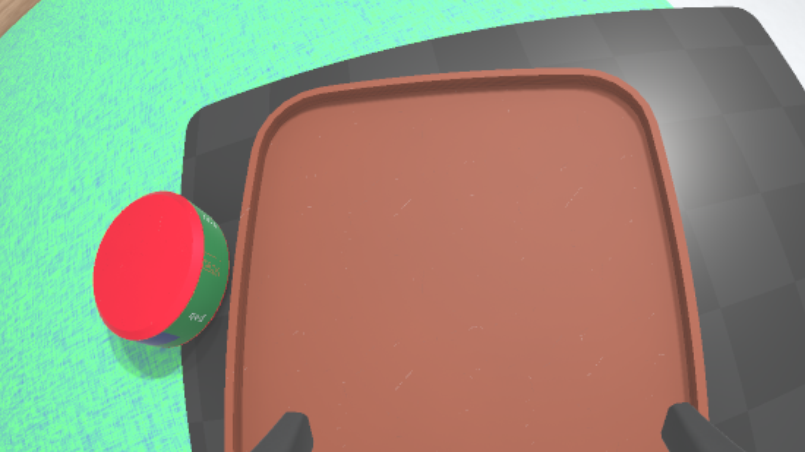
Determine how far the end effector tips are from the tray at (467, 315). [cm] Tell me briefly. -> approx 10.6 cm
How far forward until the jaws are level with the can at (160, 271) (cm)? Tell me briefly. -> Looks like 9.8 cm.
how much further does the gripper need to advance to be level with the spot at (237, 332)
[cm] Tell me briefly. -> 9.9 cm.
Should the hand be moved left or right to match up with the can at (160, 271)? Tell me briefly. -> Left, that's it.
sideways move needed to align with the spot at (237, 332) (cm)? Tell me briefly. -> About 11.9 cm left, I think.
